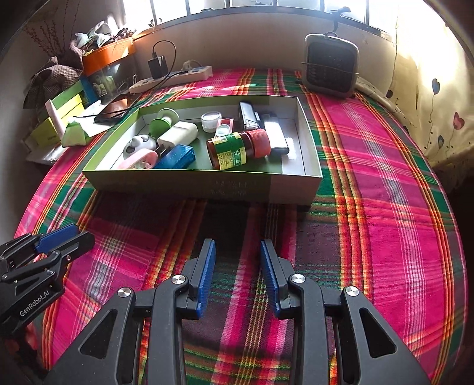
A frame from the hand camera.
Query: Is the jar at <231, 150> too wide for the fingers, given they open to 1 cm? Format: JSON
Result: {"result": true}
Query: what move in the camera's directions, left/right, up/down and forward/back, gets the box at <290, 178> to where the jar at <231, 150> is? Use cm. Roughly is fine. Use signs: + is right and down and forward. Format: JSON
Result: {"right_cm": -4, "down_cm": -3, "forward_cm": 3}
